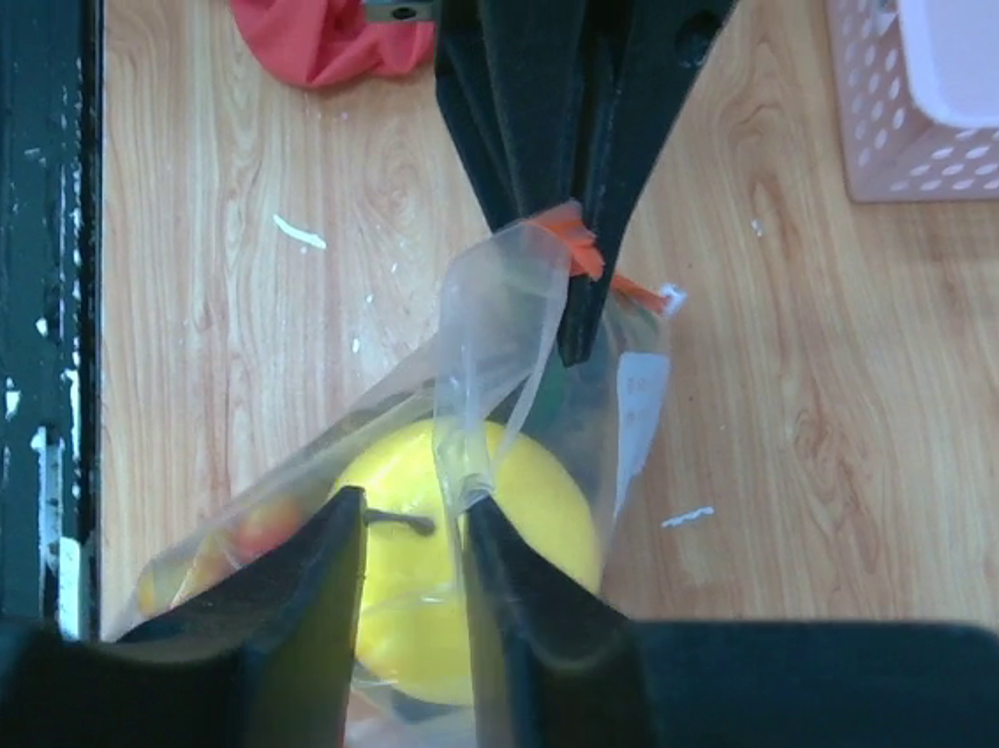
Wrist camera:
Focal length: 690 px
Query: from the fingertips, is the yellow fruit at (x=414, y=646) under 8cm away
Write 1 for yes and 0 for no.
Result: 1
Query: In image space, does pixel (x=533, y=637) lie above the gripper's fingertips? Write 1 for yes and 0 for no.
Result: 0
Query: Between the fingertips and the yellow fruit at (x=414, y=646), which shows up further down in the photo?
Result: the yellow fruit at (x=414, y=646)
